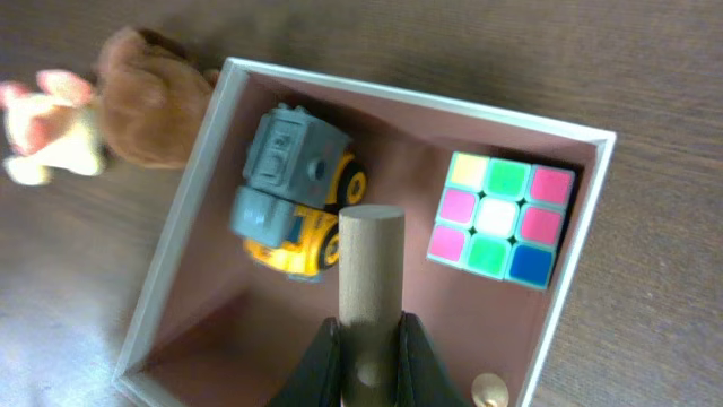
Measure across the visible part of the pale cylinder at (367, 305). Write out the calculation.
Physical span: about 1.5 cm
Opposite edges: (339, 305), (400, 305)
Span in the image = 400 - 339 = 61 px
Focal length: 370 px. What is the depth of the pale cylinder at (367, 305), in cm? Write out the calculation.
Distance from the camera = focal length * physical span / span in the image = 370 * 1.5 / 61 = 9.1 cm
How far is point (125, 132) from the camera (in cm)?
27.3
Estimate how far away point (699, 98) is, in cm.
20.5
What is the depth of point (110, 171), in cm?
37.7
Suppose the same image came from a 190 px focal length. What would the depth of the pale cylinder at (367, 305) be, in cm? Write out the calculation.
Distance from the camera = focal length * physical span / span in the image = 190 * 1.5 / 61 = 4.7 cm
